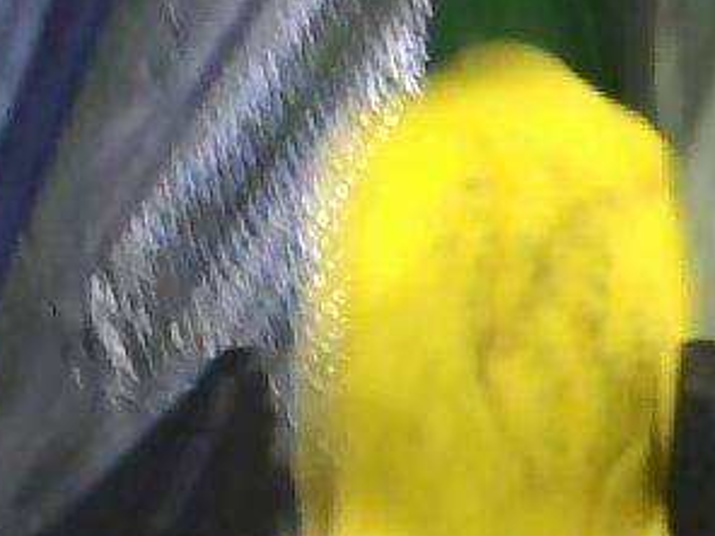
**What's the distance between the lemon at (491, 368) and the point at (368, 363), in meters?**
0.012 m

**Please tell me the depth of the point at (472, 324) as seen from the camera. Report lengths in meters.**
0.112 m

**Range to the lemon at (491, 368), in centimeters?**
11.2 cm

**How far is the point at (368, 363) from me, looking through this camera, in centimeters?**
11.2 cm

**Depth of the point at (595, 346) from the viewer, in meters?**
0.113 m

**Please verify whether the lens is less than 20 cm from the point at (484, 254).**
yes

